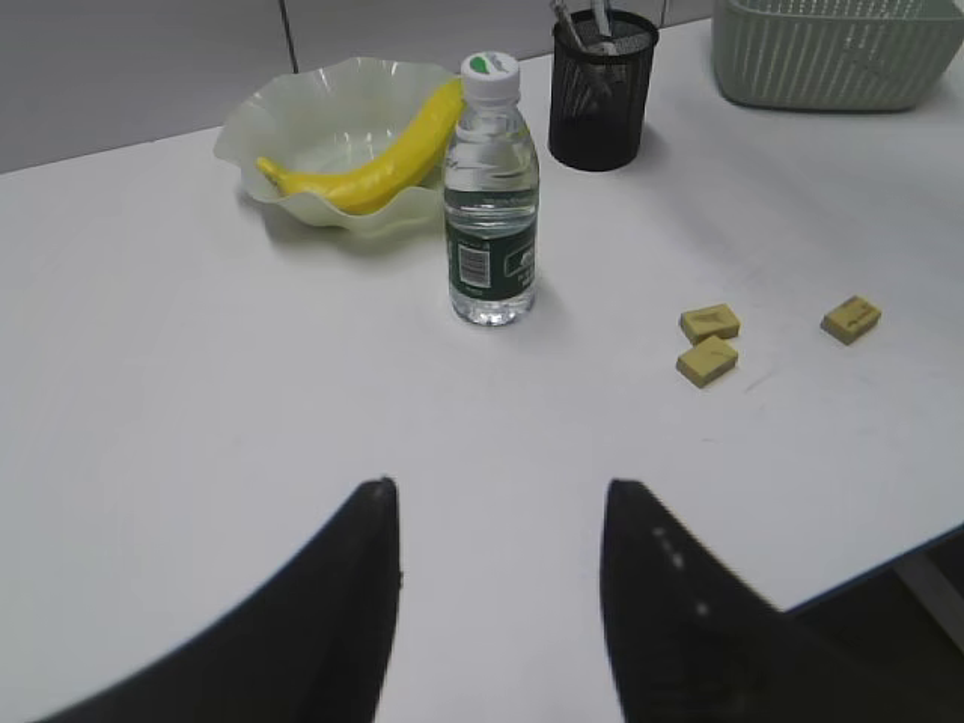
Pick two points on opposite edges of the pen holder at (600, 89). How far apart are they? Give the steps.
Physical span ≈ 7.4 cm
Opposite edges: (552, 88), (647, 92)
Apparent span = sqrt((647 - 552)^2 + (92 - 88)^2) = 95 px
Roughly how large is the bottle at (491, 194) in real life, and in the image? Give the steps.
Physical span ≈ 17.0 cm
Opposite edges: (491, 51), (491, 324)
Apparent span = 324 - 51 = 273 px
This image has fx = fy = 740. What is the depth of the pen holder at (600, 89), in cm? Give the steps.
Distance from the camera = focal length * physical span / apparent span = 740 * 7.4 / 95 = 57.6 cm
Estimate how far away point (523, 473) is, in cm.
41.3
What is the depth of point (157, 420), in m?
0.442
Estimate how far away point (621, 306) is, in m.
0.506
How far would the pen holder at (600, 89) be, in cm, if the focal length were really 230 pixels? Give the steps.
Distance from the camera = focal length * physical span / apparent span = 230 * 7.4 / 95 = 17.9 cm
